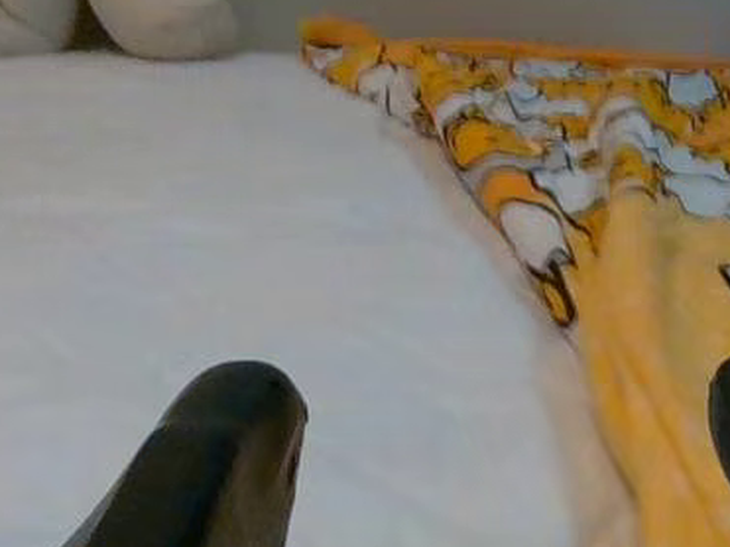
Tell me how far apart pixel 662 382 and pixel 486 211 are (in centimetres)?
31.3

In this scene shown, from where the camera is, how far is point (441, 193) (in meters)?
0.71

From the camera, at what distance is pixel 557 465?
1.169 ft

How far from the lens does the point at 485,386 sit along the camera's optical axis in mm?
419

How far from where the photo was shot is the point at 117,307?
1.642 ft

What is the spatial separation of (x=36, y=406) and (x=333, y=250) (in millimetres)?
245

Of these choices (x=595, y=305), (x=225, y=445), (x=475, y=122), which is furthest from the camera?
(x=475, y=122)

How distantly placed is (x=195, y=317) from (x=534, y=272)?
0.21 m

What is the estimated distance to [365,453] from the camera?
1.216 feet

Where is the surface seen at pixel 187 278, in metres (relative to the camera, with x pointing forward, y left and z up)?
(0.541, 0.116, -0.005)

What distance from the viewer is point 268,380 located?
9.6cm

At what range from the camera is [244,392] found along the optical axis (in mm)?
92

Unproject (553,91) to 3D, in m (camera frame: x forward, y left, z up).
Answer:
(1.100, -0.259, 0.248)

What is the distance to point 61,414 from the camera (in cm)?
39.6

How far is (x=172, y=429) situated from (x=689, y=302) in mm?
385

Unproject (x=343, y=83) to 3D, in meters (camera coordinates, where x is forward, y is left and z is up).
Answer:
(1.113, 0.028, 0.252)

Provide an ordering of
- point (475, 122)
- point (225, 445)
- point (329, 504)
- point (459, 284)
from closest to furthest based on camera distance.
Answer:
point (225, 445)
point (329, 504)
point (459, 284)
point (475, 122)

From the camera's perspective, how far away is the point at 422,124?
0.90 meters

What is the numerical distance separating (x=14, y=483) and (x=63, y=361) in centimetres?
10.2

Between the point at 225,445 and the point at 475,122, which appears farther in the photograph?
the point at 475,122

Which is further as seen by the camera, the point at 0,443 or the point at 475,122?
the point at 475,122

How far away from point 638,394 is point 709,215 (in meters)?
0.34
